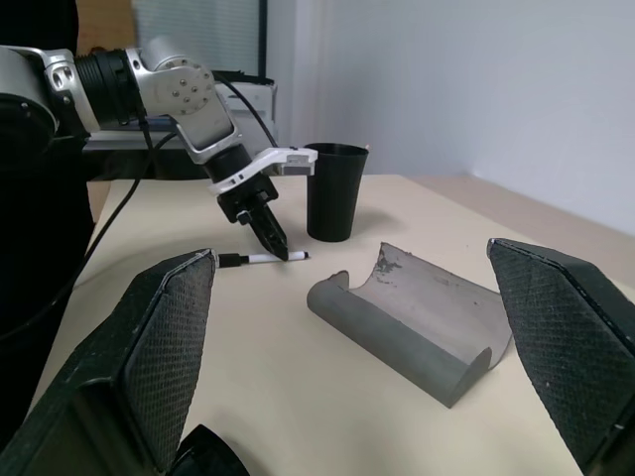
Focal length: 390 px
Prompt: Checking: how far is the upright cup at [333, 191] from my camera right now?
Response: 47 centimeters.

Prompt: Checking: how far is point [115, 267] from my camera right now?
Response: 42 centimeters.

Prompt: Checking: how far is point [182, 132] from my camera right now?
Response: 37 centimeters.

